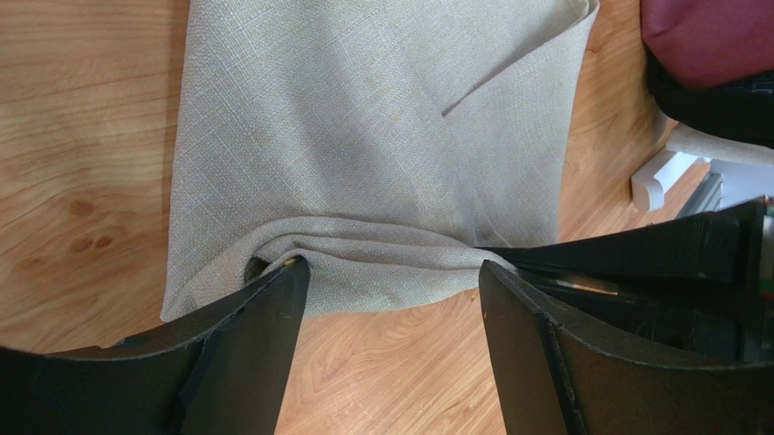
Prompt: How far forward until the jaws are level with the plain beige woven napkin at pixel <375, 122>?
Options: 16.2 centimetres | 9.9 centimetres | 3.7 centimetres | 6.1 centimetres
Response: 6.1 centimetres

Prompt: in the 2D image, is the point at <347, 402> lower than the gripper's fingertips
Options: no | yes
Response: yes

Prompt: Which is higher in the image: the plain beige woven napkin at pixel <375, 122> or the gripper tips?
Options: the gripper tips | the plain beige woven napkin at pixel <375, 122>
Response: the plain beige woven napkin at pixel <375, 122>

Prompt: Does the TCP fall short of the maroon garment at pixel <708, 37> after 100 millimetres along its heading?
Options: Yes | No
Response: Yes

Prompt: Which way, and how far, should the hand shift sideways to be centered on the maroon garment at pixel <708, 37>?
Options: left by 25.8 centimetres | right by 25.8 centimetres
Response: right by 25.8 centimetres

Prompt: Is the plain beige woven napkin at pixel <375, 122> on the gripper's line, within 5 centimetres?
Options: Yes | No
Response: Yes

